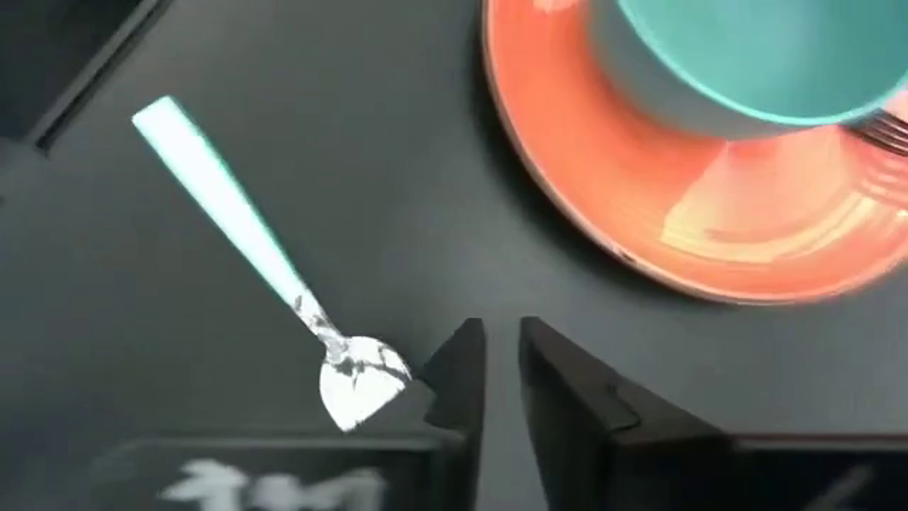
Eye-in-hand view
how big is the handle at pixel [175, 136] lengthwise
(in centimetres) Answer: 15.0
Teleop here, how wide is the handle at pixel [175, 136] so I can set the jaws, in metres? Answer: 0.017
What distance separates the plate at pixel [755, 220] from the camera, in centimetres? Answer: 22.5
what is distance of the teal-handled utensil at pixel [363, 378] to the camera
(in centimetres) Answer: 20.9
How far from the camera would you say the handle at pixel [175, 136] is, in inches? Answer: 8.5
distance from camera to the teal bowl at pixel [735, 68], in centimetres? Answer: 22.5
